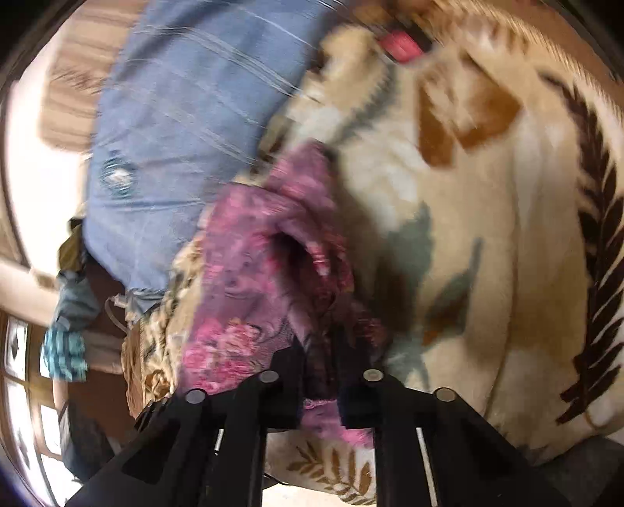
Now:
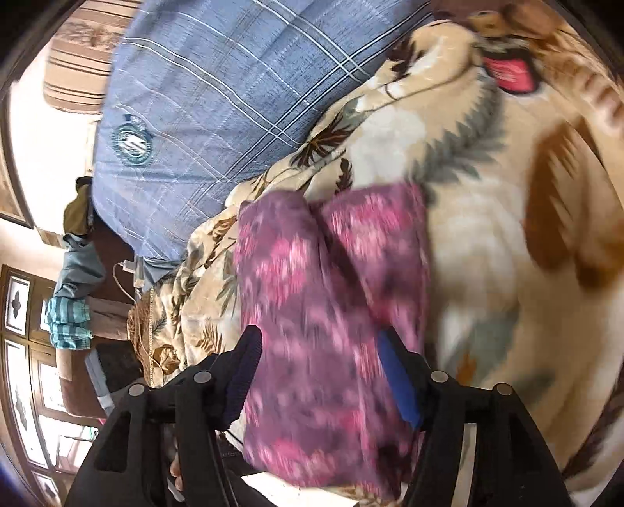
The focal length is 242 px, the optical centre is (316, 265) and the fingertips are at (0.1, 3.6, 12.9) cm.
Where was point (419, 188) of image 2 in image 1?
[325, 147]
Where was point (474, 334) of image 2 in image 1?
[391, 246]
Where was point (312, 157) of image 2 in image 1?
[263, 166]
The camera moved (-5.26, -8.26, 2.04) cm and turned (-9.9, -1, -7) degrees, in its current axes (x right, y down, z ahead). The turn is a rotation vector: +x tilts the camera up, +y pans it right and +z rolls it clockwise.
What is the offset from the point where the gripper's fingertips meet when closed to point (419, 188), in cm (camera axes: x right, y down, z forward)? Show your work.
Match in image 1: (325, 147)
Lens distortion: large, but it mostly cancels out here
Corrected for the turn = (325, 147) rotated by (9.9, 1, 7) degrees = (349, 92)
Shift in y = 92 − 188 = -96 px
Pixels from centre = 92 − 265 = -173 px
Depth = (focal length × move down − pixels from centre × move ahead) ÷ shift = (242 × (-8.26) − (-173) × 2.04) ÷ (-96) = (-1998.92 − (-352.92)) ÷ (-96) = -1646 ÷ (-96) = 17.1 cm
Right of the camera ≈ 8.2 cm
Down from the camera ≈ -6.1 cm
From the fingertips = (right, down, depth) − fingertips = (8.2, -6.1, 17.1) − (0.1, 3.6, 12.9) = (8.1, -9.7, 4.2) cm
Would the fingertips close on that exact spot? no
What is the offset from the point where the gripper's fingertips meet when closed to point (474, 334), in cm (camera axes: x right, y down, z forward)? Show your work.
Match in image 1: (391, 246)
Lens distortion: too large to triangulate
Estimated depth ≈ 13.8 cm
Right of the camera ≈ 11.1 cm
Down from the camera ≈ 4.9 cm
From the fingertips = (right, down, depth) − fingertips = (11.1, 4.9, 13.8) − (0.1, 3.6, 12.9) = (11.0, 1.3, 0.9) cm
Would the fingertips close on that exact spot? no
